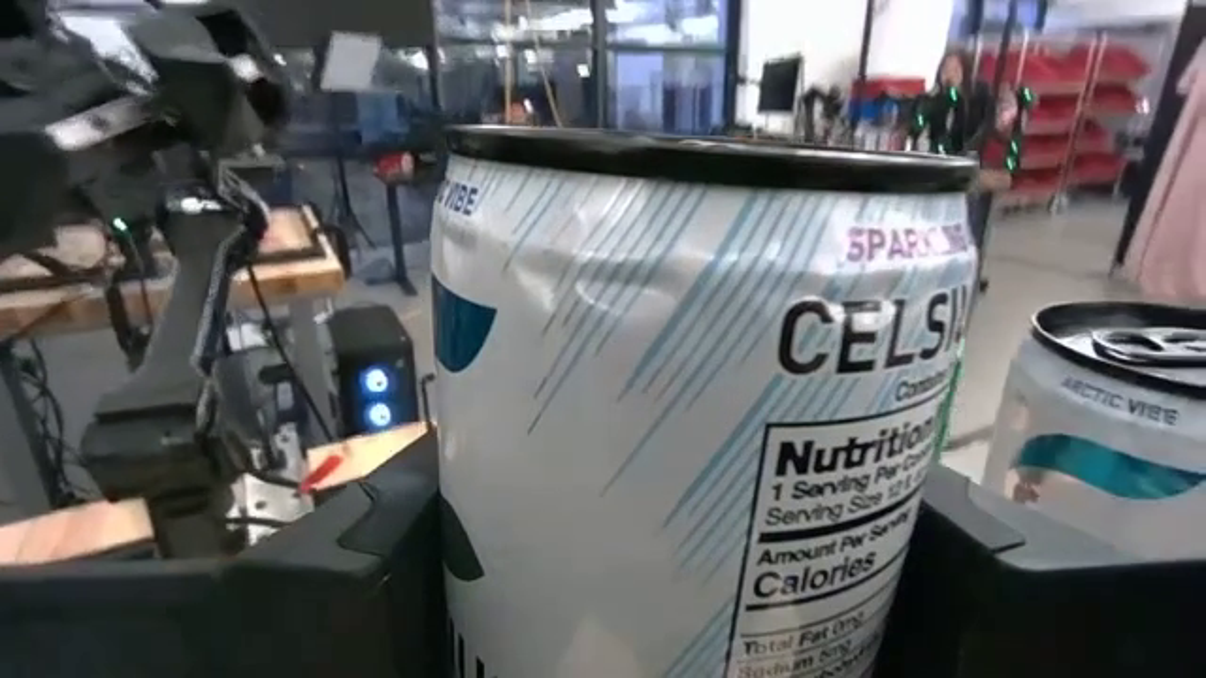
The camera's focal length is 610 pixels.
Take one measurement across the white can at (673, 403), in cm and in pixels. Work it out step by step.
True size ≈ 5.7 cm
Edges: (438, 403), (939, 403)
Apparent size = 939 - 438 = 501 px
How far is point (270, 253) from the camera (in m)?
1.531
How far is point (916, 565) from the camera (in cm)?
7.9
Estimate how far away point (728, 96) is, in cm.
456.5
